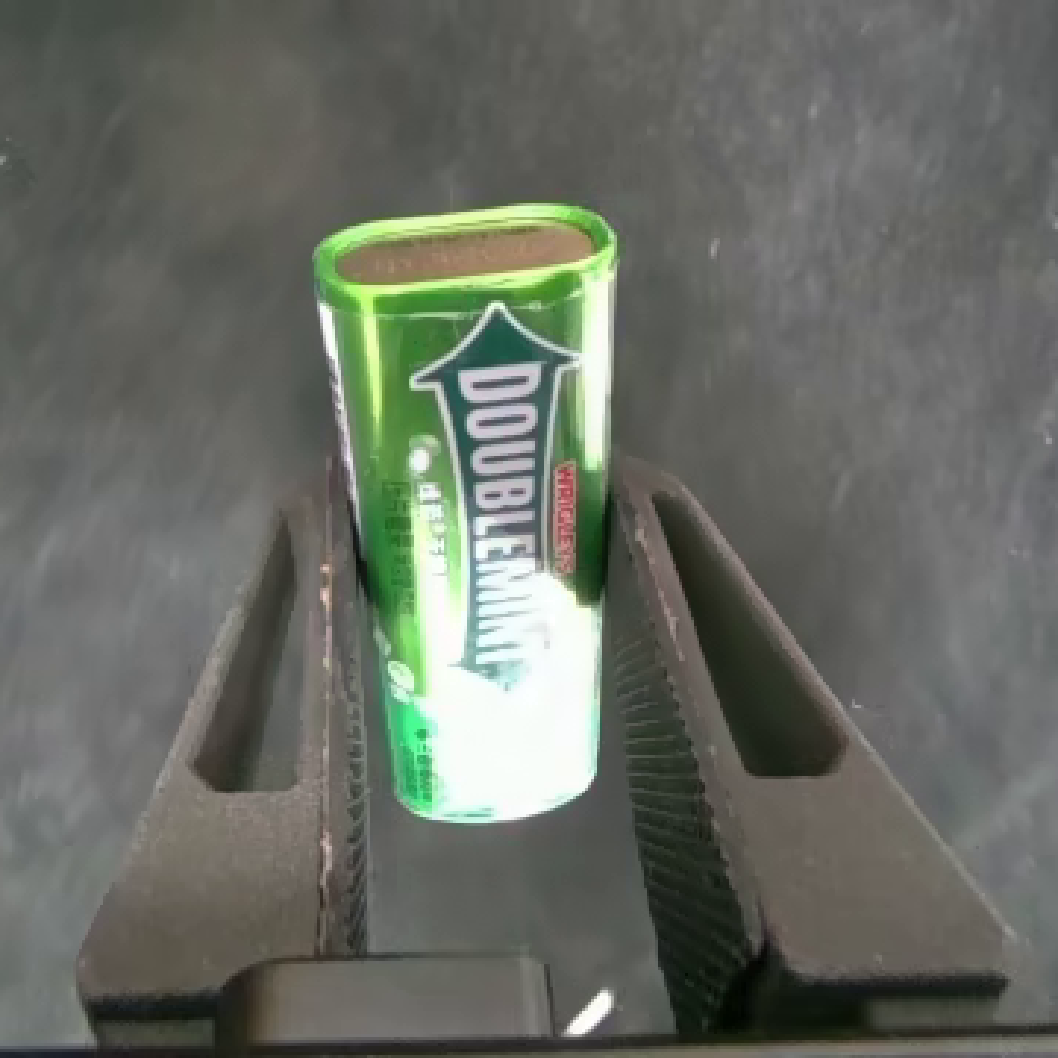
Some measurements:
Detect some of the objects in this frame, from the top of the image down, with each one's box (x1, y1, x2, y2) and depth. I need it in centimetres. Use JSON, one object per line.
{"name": "black plastic part", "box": [605, 458, 1005, 1034], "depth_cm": 7.0}
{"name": "black plastic part", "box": [76, 467, 367, 1046], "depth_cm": 7.2}
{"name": "black plastic part", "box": [217, 955, 555, 1052], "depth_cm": 6.1}

